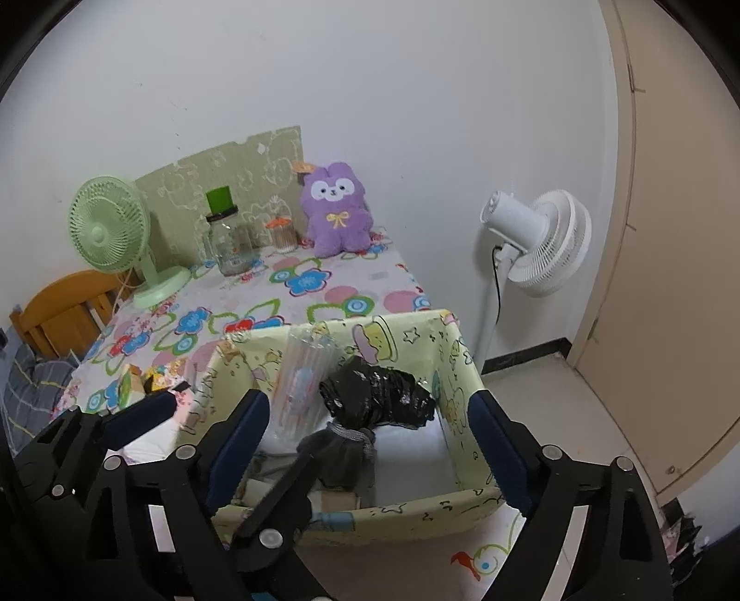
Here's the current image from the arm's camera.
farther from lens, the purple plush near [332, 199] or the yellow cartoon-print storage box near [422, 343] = purple plush
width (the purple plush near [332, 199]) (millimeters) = 123
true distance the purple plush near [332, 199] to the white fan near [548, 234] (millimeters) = 482
